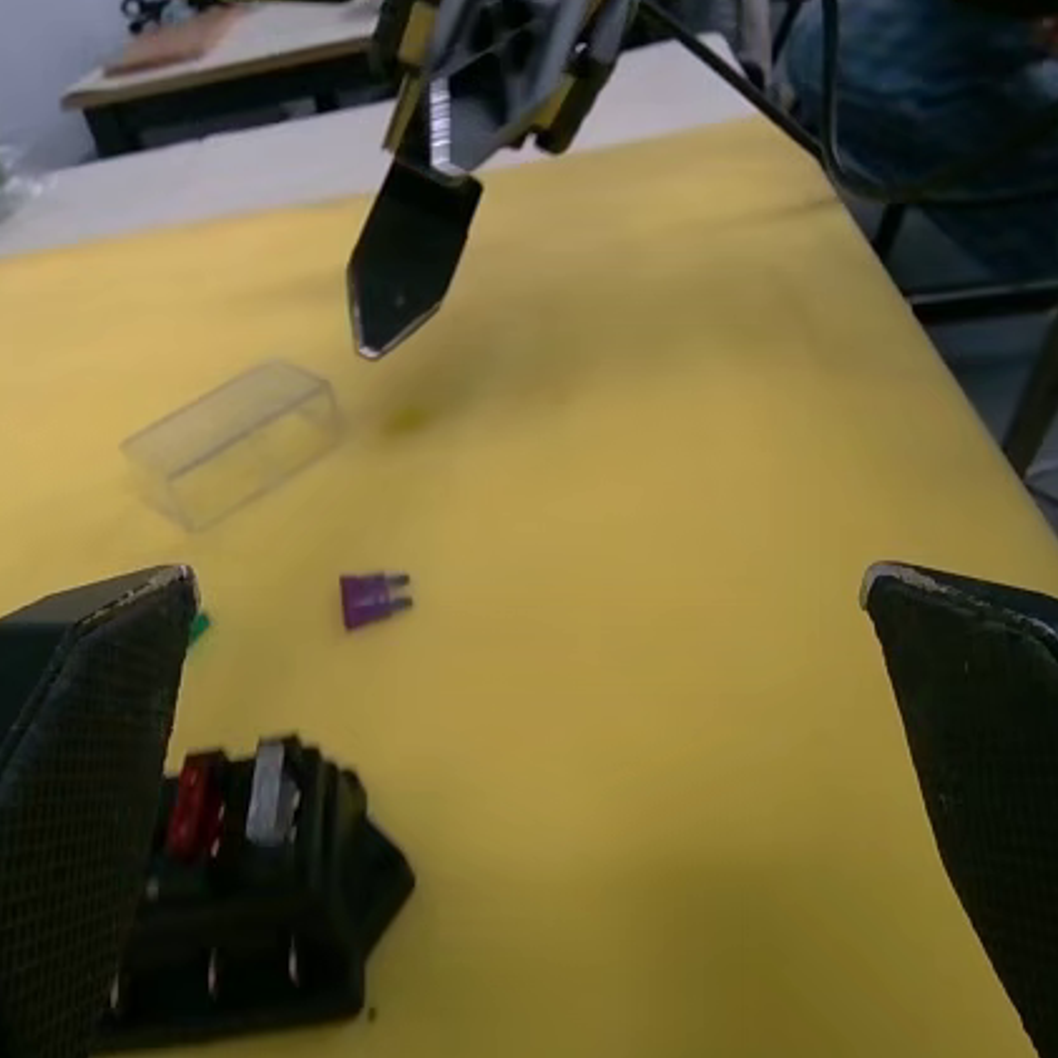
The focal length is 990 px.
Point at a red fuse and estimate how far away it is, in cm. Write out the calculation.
Location: (197, 812)
Edges: (193, 757), (193, 860)
Span in the image = 860 - 757 = 103 px
Physical span ~ 1.8 cm
Depth = focal length * physical span / span in the image = 990 * 1.8 / 103 = 17.3 cm
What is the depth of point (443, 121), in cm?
22.3
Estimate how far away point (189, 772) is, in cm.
17.4
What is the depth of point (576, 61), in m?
0.23
